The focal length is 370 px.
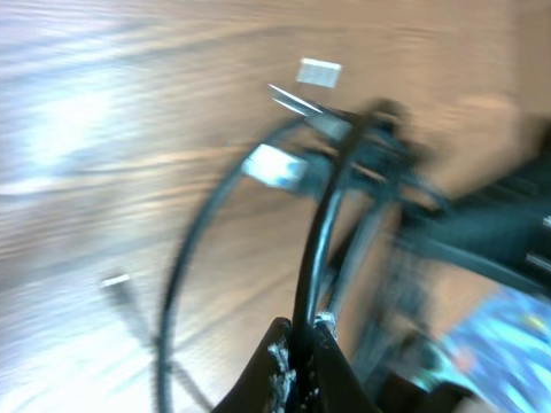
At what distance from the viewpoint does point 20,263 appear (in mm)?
312

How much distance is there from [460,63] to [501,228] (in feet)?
1.946

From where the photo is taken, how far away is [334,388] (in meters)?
0.060

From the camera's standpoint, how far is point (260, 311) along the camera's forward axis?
1.457 ft

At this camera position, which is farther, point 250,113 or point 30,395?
point 250,113

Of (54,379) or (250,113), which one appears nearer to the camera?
(54,379)

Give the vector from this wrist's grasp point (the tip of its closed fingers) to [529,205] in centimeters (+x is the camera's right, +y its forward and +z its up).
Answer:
(10.2, 5.5, 3.4)

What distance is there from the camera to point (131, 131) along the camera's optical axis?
1.145ft

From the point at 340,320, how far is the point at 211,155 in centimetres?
29.3

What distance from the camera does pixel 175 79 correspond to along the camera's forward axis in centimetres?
36.6

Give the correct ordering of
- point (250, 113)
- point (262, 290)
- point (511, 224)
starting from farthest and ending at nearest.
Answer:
point (262, 290)
point (250, 113)
point (511, 224)

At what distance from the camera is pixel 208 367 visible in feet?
1.354

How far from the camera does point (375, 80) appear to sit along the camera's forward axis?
521 millimetres

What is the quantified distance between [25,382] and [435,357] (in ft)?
1.918

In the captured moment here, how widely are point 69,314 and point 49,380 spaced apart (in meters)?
0.057

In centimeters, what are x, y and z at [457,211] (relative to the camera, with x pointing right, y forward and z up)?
(8.4, 16.5, -0.2)

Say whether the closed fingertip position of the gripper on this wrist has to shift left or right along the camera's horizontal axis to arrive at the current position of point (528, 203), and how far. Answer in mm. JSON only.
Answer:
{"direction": "right", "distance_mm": 102}

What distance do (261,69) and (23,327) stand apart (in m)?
0.329

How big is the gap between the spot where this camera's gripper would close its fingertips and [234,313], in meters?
0.346

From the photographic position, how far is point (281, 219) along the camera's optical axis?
1.479 feet

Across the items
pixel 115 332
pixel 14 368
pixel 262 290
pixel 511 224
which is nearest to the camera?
pixel 511 224

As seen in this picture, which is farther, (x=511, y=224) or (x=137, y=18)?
(x=137, y=18)

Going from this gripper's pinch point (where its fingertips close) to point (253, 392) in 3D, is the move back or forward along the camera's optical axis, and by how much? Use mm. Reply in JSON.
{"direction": "back", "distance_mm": 36}

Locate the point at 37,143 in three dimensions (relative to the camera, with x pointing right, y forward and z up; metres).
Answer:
(-0.189, 0.311, 0.050)

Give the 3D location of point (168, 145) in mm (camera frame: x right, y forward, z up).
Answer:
(-102, 368, 59)

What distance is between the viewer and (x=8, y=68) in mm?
298

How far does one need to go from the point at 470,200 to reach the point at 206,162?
0.280 metres
